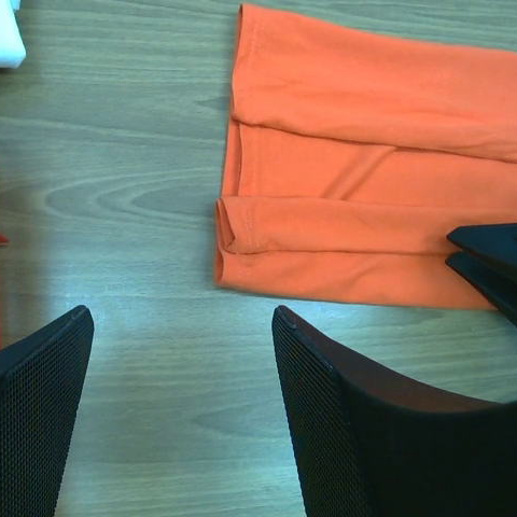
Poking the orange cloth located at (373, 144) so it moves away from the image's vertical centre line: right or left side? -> Left
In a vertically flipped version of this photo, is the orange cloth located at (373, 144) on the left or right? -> Right
